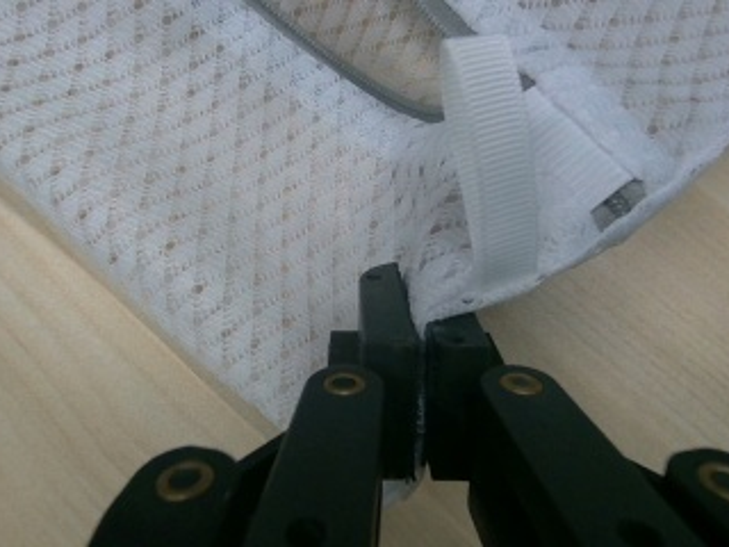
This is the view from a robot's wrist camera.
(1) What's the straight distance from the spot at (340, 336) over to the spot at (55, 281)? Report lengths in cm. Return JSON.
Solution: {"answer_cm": 7.4}
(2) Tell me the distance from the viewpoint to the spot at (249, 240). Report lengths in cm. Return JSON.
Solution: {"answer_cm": 10.0}
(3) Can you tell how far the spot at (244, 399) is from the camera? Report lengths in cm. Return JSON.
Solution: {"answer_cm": 10.8}
